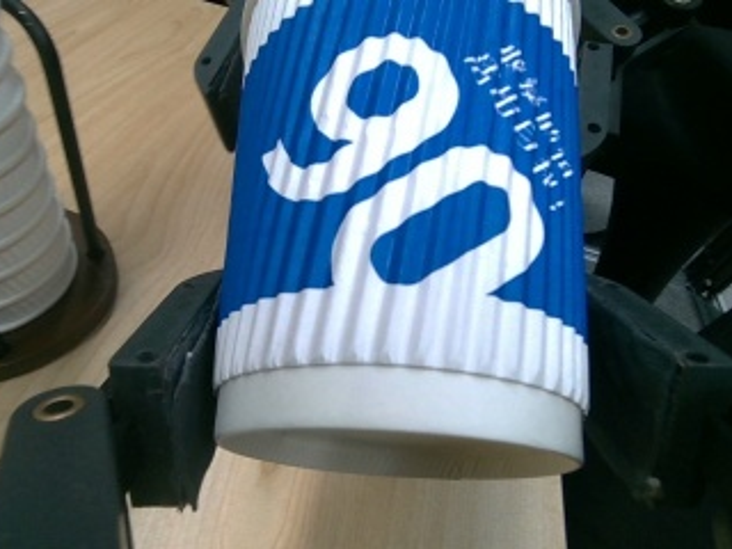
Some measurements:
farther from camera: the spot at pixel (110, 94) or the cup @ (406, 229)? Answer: The spot at pixel (110, 94), by depth.
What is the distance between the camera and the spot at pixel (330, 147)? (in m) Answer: It's 0.064 metres away.
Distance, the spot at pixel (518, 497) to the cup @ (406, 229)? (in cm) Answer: About 19.8 centimetres.
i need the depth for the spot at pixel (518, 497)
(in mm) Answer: Looks like 218 millimetres.
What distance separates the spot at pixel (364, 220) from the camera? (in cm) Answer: The camera is 6.1 centimetres from the spot at pixel (364, 220).
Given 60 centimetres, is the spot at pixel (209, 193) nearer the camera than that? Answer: Yep.
